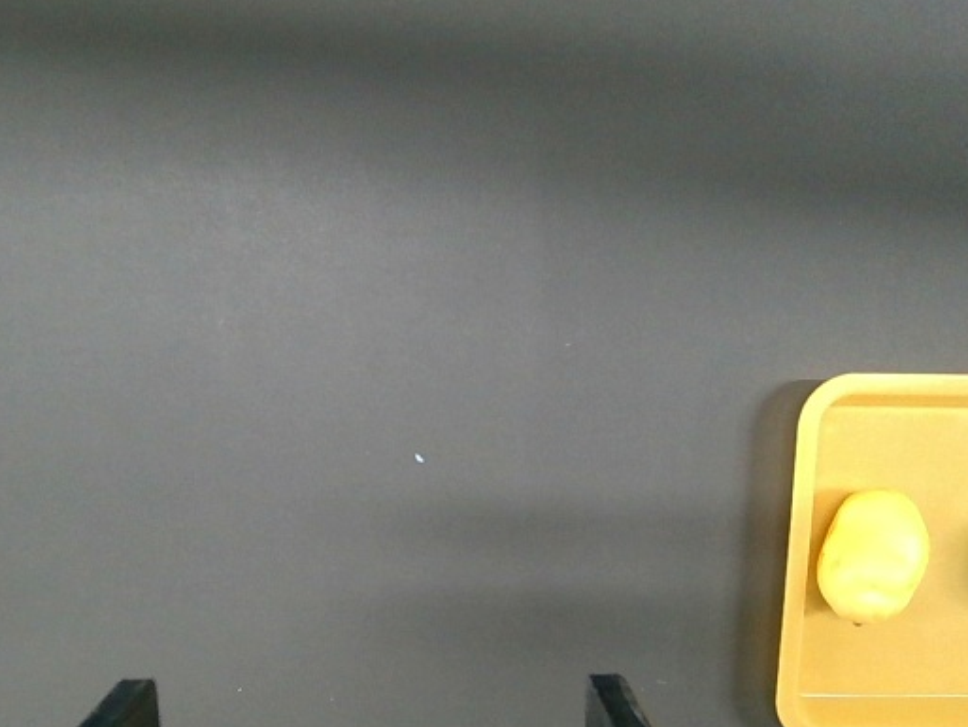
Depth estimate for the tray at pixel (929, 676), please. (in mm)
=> About 535 mm from the camera.
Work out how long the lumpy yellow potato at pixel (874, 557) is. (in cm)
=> 9.3 cm or so.
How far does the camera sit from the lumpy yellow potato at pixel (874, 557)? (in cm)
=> 47.5 cm.
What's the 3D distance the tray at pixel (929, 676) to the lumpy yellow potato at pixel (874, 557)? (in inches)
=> Looks like 5.5 in.
